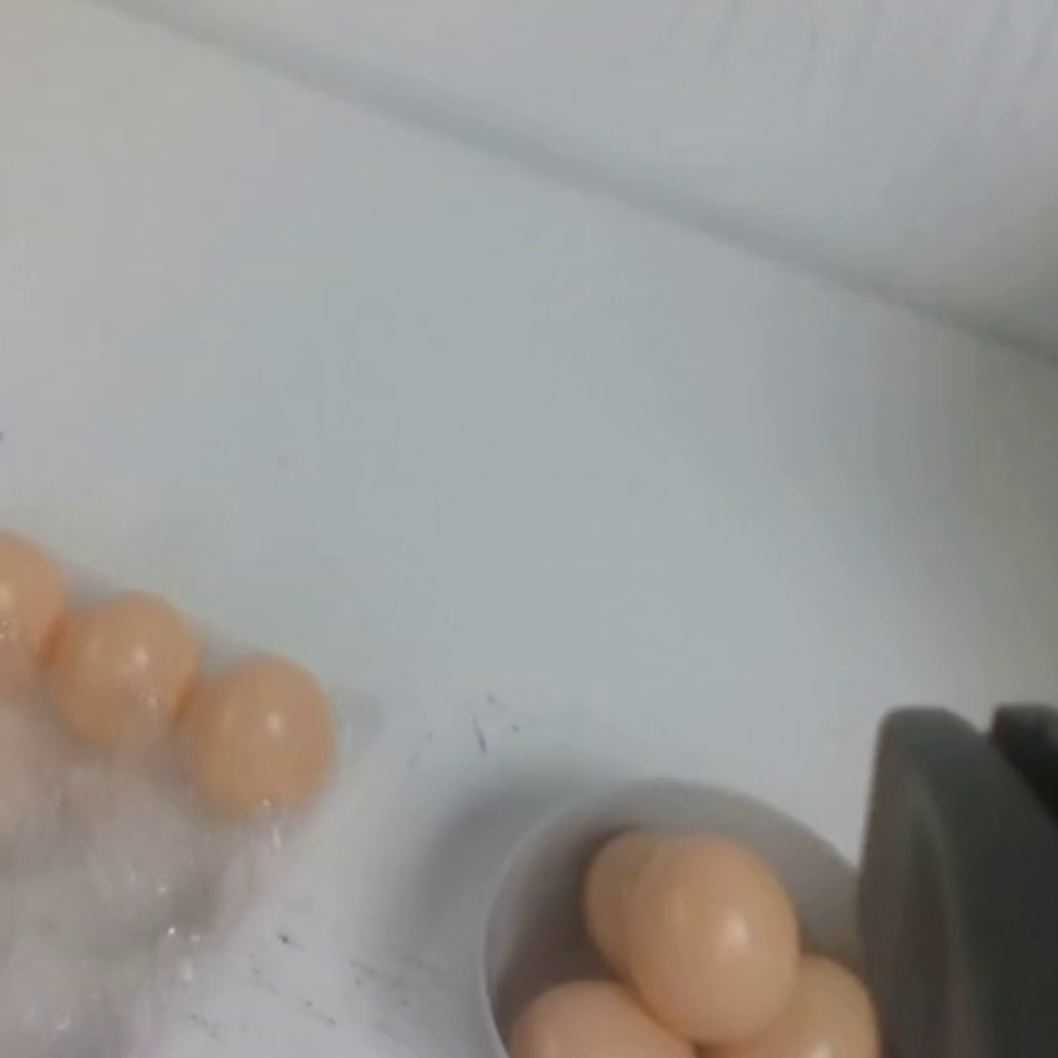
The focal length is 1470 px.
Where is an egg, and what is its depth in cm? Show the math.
Pixel: (583, 1042)
Endpoints: (510, 1042), (683, 1042)
Apparent size = 683 - 510 = 173 px
Real size ≈ 4.5 cm
Depth = focal length * real size / apparent size = 1470 * 4.5 / 173 = 38.2 cm
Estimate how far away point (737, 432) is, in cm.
60.7
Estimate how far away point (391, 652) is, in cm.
51.4
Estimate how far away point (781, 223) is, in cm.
66.9
